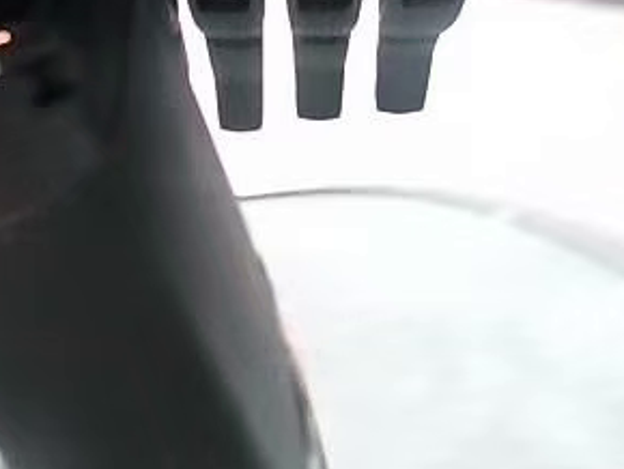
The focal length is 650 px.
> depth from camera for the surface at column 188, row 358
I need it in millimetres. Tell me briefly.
I'd say 72 millimetres.
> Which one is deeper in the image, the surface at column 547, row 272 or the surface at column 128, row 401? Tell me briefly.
The surface at column 547, row 272 is more distant.
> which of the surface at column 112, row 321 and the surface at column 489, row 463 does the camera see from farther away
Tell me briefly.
The farther one is the surface at column 489, row 463.
